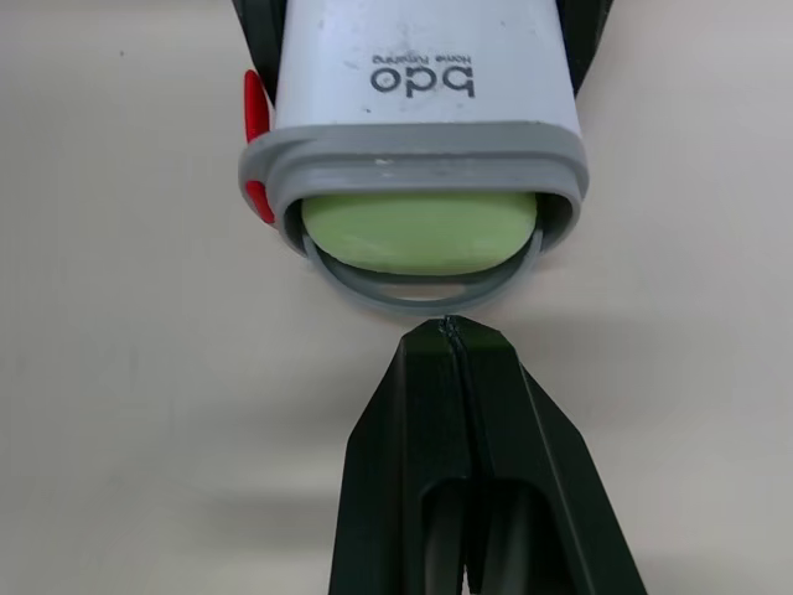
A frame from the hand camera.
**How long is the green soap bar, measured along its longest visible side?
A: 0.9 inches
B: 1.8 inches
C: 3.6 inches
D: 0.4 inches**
B: 1.8 inches

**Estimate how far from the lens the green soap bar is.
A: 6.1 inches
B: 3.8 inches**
B: 3.8 inches

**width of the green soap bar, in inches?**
0.7 inches.

